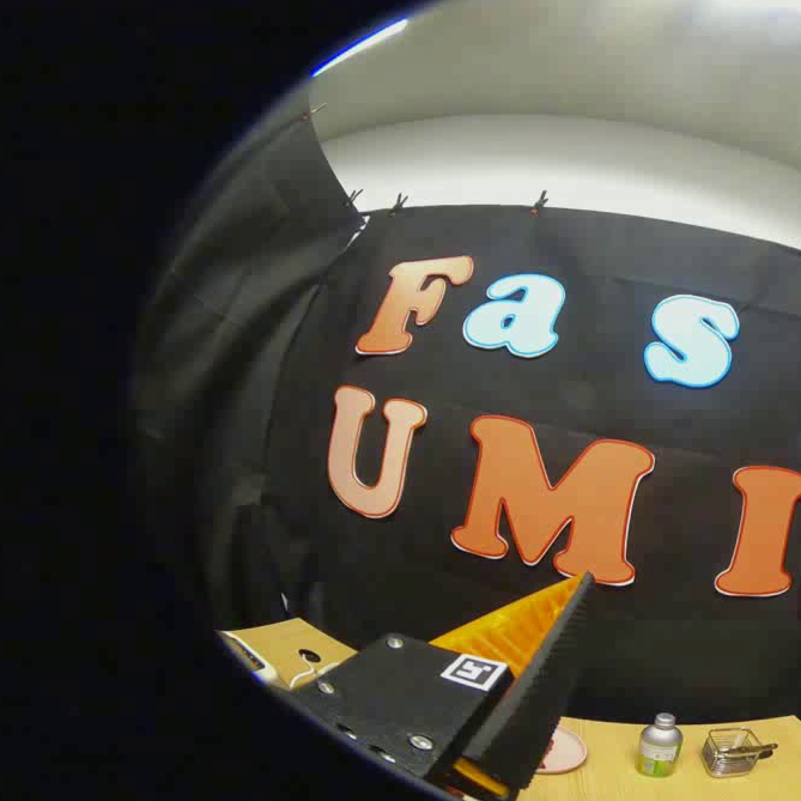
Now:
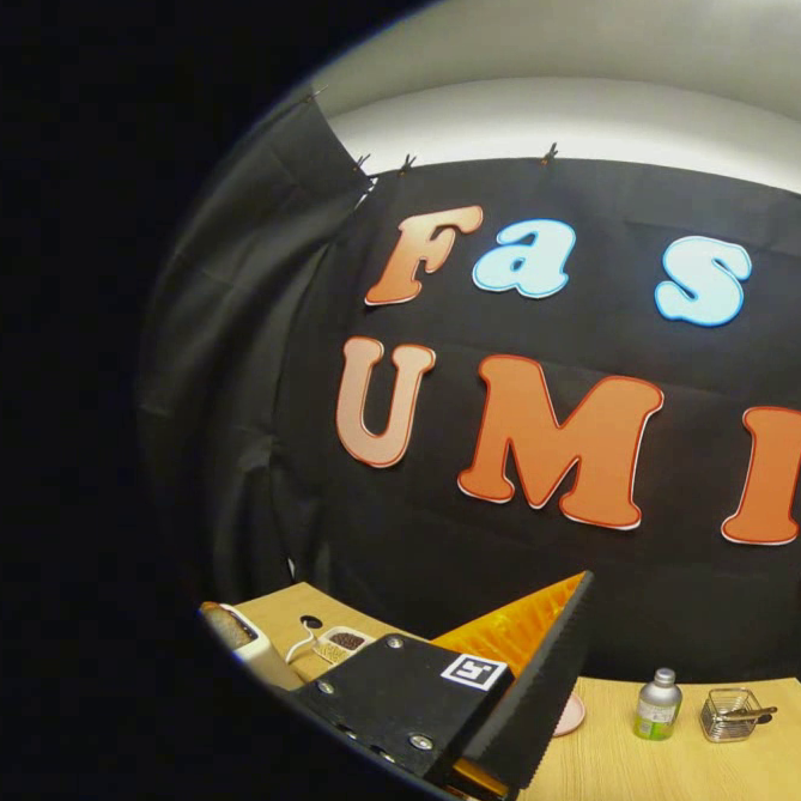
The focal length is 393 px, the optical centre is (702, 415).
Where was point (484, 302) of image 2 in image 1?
[475, 359]
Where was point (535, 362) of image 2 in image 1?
[527, 423]
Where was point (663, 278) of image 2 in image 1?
[652, 338]
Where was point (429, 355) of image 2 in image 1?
[420, 410]
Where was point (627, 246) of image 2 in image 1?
[617, 303]
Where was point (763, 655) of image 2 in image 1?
[760, 695]
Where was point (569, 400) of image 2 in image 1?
[561, 462]
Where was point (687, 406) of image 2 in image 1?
[678, 468]
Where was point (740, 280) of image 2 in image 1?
[728, 340]
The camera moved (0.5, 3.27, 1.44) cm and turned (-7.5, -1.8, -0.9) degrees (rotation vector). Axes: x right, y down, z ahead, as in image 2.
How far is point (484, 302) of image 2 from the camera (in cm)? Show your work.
Match in image 1: (475, 359)
Lens distortion: too large to triangulate
Estimated depth ≈ 73.7 cm
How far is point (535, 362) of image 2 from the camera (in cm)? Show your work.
Match in image 1: (527, 423)
Lens distortion: too large to triangulate
Estimated depth ≈ 71.4 cm
